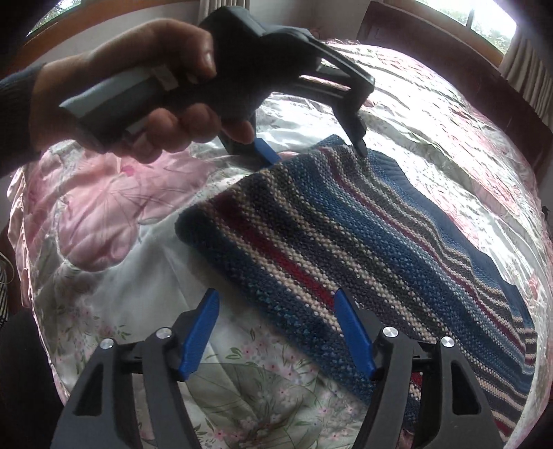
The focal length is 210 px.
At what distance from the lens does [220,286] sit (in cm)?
14.1

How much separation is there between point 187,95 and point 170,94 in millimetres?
11

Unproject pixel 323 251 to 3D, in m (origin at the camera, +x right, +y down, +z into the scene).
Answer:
(0.035, 0.012, 0.154)

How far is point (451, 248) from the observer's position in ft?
0.595

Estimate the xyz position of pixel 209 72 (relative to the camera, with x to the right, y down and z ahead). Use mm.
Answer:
(-39, -95, 92)

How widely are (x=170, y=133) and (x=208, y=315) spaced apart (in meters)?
0.096

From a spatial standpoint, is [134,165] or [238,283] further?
[134,165]

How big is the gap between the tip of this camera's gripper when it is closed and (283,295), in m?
0.003

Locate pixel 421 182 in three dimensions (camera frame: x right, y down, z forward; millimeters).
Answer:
(253, -92, 299)

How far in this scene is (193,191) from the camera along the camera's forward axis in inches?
7.03

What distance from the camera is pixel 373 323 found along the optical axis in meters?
0.080

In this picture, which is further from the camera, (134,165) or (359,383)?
(134,165)

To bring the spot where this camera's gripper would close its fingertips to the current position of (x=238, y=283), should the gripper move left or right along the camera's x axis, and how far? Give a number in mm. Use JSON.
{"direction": "left", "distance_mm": 25}

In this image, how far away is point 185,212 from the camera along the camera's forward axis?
14.8 centimetres

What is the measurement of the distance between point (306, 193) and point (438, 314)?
0.158 m

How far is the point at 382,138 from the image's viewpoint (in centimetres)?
34.4

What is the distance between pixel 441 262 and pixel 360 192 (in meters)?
0.111

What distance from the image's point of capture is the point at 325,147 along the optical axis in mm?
210

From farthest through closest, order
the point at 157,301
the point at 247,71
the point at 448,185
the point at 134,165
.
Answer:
the point at 448,185 → the point at 134,165 → the point at 157,301 → the point at 247,71

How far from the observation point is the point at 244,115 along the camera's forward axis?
0.439ft

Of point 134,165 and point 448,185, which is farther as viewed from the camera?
point 448,185

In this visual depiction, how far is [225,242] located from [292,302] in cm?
6.1

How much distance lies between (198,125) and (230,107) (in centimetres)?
3.0

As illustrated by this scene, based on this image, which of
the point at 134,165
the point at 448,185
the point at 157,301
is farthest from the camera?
the point at 448,185

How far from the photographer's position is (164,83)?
79 millimetres

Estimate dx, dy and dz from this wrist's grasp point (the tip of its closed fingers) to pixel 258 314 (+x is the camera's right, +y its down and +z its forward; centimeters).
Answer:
(-1.3, 1.5, 0.4)

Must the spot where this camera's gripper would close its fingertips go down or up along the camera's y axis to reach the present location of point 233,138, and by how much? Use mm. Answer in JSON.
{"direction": "up", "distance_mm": 109}
